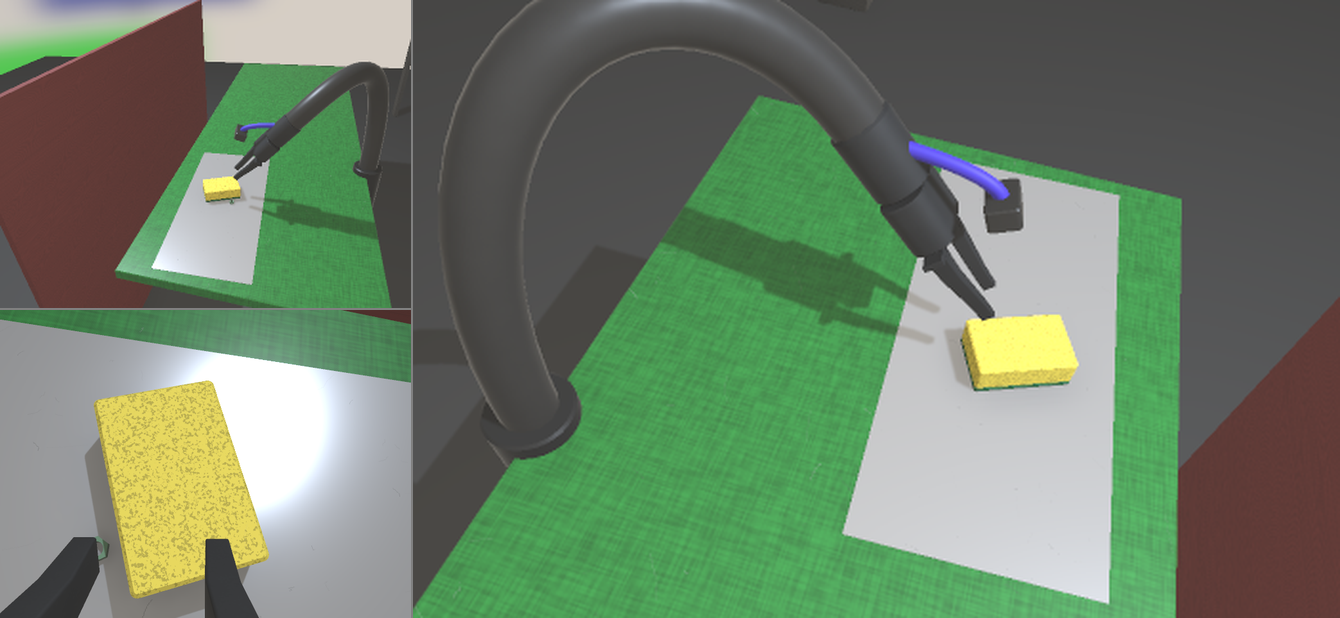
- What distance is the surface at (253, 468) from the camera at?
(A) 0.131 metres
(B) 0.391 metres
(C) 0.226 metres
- (C)
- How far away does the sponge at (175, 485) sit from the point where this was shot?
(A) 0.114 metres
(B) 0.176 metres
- (B)
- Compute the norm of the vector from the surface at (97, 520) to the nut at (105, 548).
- 0.020 metres.
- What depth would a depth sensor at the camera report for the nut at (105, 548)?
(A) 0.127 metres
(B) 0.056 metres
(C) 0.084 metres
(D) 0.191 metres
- (D)
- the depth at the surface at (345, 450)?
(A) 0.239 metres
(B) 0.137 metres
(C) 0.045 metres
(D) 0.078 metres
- (A)
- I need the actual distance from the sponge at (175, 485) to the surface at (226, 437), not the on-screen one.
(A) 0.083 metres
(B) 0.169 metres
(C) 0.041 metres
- (C)
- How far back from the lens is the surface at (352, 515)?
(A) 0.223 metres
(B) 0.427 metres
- (A)
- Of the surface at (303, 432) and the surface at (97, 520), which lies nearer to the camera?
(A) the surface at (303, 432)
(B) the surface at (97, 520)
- (B)
